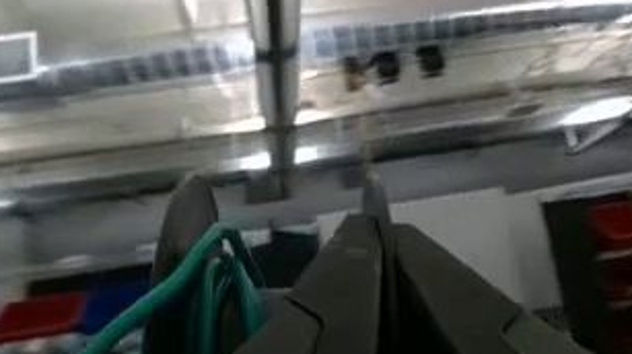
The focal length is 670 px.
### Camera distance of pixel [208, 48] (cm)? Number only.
377.7

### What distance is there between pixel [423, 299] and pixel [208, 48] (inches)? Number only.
150.6

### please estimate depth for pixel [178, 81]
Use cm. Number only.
395.6

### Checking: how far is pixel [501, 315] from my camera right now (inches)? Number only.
2.9

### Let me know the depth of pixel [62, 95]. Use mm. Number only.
3870

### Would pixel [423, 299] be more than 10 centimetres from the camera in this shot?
No.

